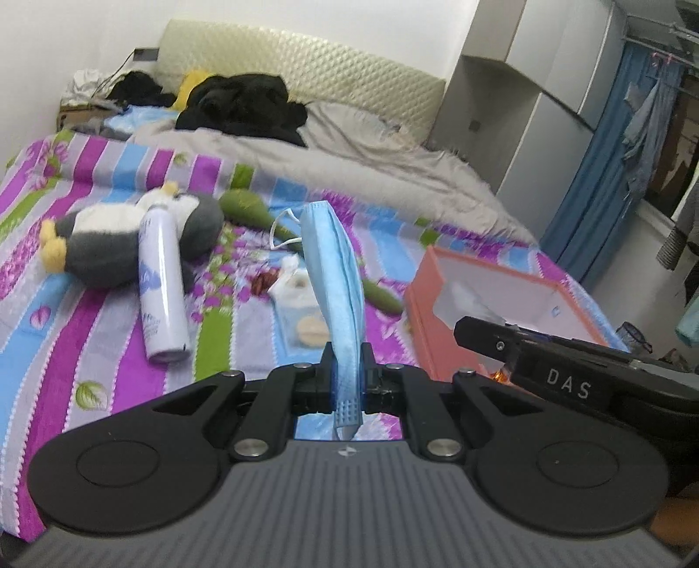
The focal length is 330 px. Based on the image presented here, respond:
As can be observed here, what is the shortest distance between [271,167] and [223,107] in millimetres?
431

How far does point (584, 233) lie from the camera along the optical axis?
6.490ft

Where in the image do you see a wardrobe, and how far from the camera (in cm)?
(524, 109), 170.7 cm

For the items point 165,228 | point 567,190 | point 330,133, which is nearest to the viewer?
point 165,228

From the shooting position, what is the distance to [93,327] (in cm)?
33.4

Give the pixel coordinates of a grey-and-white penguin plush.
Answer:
[132, 235]

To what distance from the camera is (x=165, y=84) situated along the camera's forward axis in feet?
4.806

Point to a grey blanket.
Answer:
(371, 165)

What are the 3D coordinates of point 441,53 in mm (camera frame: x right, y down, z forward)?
(629, -1515, 1789)

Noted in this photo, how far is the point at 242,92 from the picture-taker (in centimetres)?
97.0

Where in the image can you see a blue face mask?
[336,280]

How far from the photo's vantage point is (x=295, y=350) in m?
0.425

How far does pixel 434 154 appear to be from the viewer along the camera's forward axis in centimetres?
133.2

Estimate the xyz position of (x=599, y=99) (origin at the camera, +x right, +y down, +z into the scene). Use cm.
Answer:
(185.2, -130.0, 161.2)

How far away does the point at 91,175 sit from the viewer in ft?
1.887

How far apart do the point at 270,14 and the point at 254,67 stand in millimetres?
368

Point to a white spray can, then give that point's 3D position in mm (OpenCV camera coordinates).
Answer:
(160, 283), at (-231, 9, 353)

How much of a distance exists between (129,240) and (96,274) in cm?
6.7

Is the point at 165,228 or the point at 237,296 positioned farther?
the point at 237,296

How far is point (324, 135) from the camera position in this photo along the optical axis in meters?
1.097

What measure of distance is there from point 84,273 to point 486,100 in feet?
8.170

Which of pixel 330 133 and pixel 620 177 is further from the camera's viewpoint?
pixel 620 177
